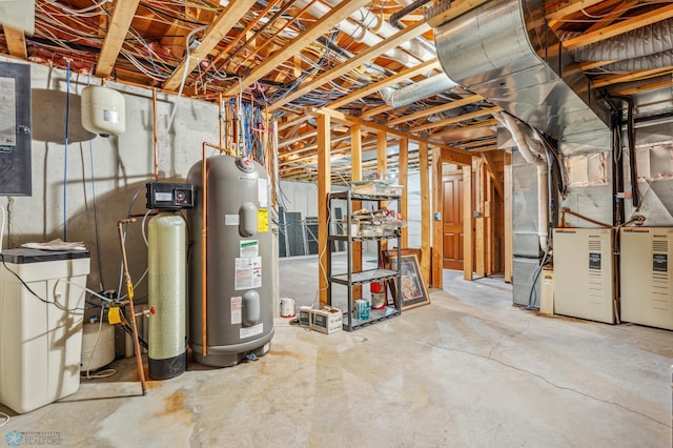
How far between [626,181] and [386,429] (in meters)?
3.89

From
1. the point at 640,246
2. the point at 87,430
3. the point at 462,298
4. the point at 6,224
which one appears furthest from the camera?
the point at 462,298

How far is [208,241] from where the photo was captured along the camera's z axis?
239cm

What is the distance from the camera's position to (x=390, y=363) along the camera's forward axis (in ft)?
8.30

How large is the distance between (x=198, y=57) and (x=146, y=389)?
234 cm

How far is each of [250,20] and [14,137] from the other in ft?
5.87

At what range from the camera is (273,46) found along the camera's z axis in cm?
286

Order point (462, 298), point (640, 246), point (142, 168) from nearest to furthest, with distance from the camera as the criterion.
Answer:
point (142, 168) → point (640, 246) → point (462, 298)

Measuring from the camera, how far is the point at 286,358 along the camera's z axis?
264 centimetres

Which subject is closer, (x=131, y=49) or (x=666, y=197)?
(x=131, y=49)

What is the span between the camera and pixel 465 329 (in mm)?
3301

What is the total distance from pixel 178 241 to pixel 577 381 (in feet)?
9.61

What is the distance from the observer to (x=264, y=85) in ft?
10.9

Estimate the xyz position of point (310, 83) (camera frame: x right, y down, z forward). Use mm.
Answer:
(-236, -1285, 3008)

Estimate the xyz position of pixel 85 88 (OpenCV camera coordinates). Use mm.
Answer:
(-1796, -967, 2354)

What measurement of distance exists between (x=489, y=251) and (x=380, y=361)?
4.67m

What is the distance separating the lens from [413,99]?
3203 mm

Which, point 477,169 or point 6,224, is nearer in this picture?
point 6,224

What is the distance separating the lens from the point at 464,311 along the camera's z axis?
13.0ft

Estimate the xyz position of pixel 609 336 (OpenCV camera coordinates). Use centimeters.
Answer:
(262, 108, 316)

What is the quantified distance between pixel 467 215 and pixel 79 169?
5.78m

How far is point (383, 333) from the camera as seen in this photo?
3.20m
